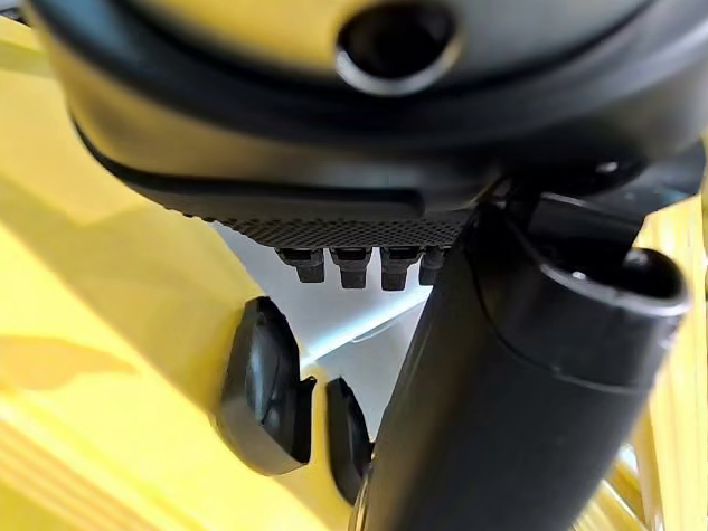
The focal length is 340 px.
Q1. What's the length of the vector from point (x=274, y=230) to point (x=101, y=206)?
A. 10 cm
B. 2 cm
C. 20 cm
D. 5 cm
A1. A.

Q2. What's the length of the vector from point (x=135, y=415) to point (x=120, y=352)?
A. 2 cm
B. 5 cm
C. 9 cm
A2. A.

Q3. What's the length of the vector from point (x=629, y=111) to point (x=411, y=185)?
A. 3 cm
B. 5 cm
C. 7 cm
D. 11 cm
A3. A.

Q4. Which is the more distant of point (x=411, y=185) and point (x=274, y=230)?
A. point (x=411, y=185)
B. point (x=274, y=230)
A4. B.

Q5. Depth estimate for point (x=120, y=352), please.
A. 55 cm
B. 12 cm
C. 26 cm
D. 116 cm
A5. B.

